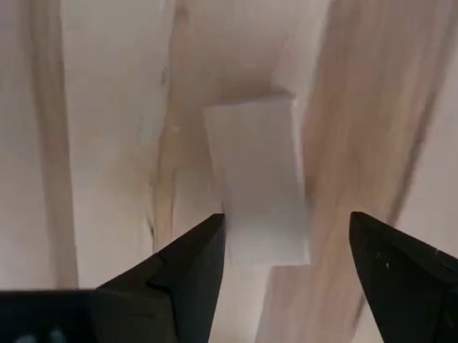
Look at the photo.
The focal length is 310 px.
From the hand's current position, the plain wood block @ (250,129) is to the left.
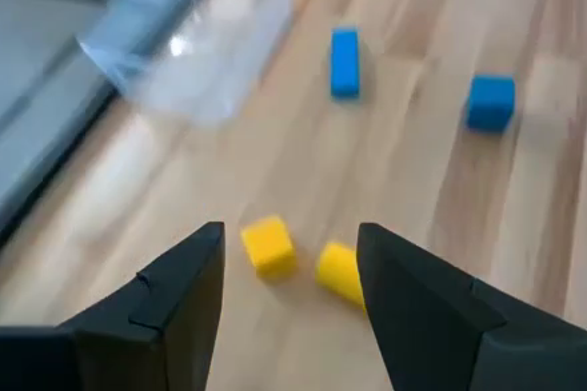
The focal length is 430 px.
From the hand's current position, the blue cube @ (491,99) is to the right.
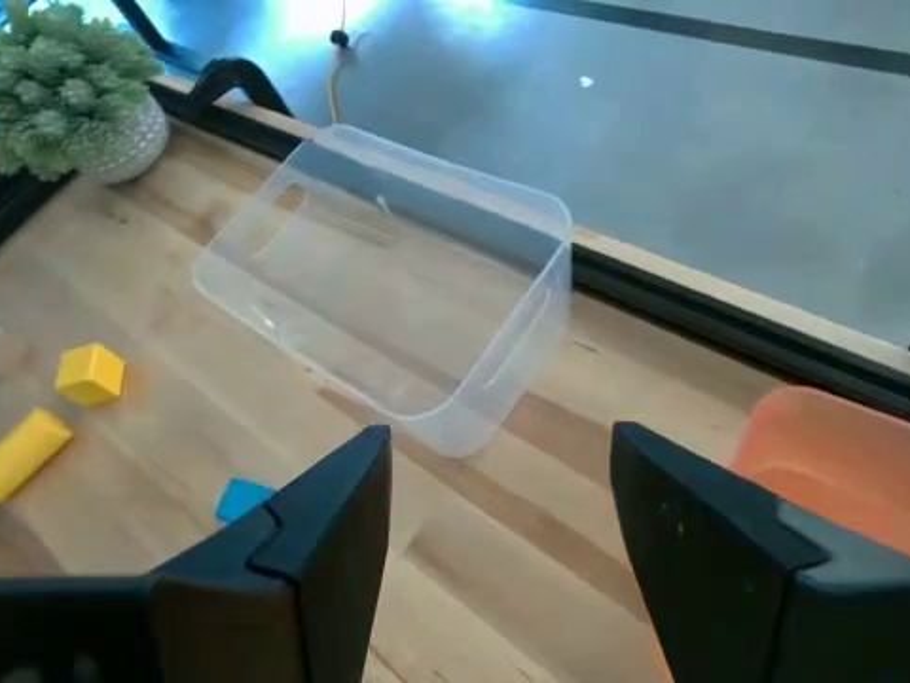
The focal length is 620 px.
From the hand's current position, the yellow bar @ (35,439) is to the left.
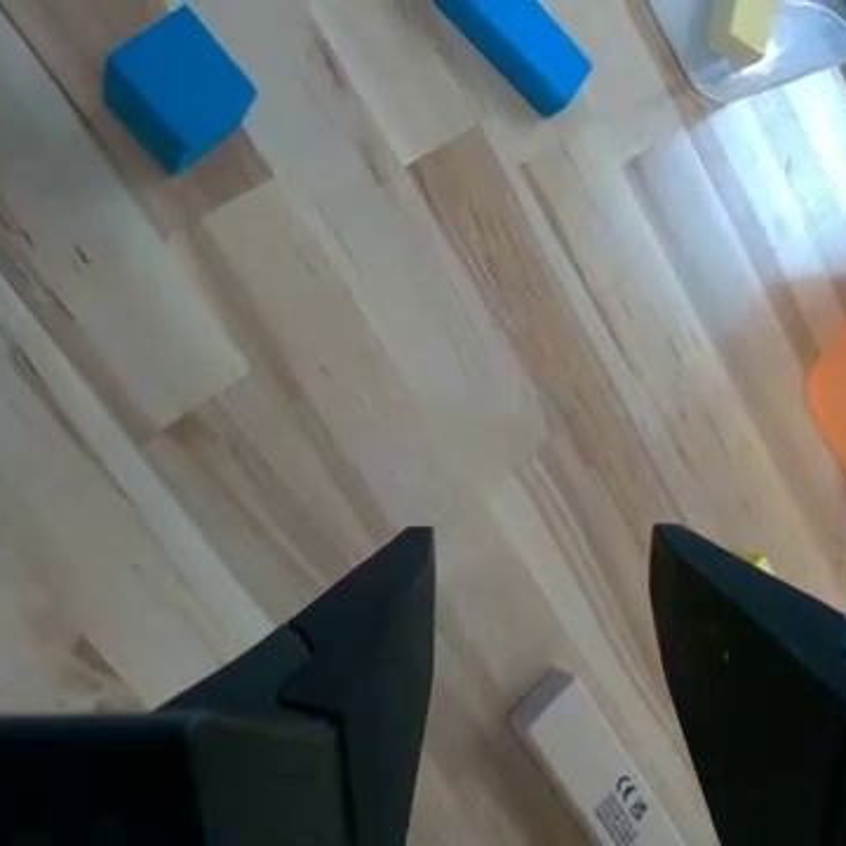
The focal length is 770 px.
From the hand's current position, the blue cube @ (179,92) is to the left.
